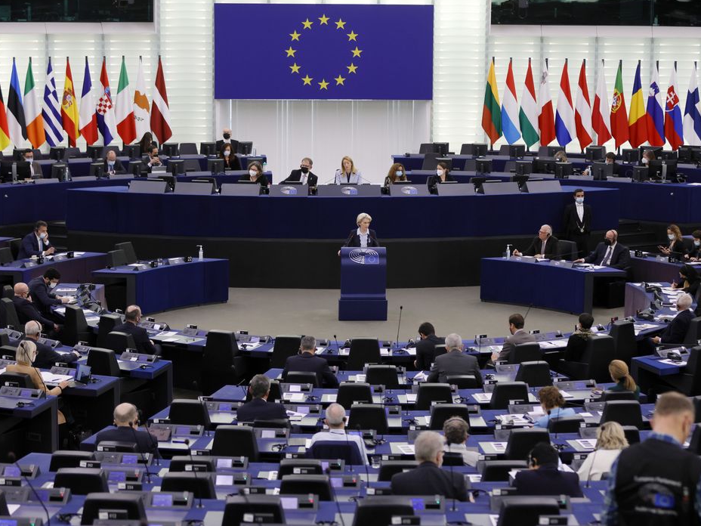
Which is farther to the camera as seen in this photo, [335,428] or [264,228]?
[264,228]

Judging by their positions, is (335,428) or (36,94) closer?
(335,428)

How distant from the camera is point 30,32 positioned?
107ft

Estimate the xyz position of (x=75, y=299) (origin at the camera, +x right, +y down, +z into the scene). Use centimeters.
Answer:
(-414, 55, 1655)

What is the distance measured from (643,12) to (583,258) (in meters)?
16.9

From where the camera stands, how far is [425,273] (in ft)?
70.0

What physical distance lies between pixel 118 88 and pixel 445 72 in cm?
1016

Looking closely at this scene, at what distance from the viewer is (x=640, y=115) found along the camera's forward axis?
29421 millimetres

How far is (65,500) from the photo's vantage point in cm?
773

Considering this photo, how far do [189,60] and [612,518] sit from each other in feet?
97.5

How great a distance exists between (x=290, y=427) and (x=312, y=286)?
10805 mm

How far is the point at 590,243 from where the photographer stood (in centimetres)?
2244

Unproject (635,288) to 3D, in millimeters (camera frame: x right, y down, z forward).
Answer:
(4641, 412, 17877)

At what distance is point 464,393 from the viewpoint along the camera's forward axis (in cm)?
1161

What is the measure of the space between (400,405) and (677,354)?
4.07 m

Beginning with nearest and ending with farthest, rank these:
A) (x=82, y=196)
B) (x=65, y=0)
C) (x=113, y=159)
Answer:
1. (x=82, y=196)
2. (x=113, y=159)
3. (x=65, y=0)

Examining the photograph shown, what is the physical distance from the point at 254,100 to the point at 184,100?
2.17 m

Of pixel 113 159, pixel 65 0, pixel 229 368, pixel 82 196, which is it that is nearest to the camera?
pixel 229 368

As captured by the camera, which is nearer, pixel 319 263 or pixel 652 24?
pixel 319 263

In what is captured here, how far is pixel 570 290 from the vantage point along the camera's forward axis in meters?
18.9

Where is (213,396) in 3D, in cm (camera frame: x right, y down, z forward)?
(-148, 144, 1187)

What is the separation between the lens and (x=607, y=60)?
113 feet

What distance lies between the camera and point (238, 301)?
787 inches
